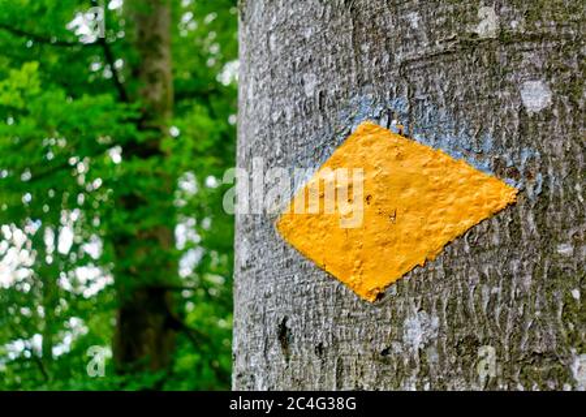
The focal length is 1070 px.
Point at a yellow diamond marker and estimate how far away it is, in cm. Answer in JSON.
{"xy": [387, 209], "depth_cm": 59.6}
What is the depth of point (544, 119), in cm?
58.1
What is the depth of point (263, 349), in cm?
64.0
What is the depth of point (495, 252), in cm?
56.7
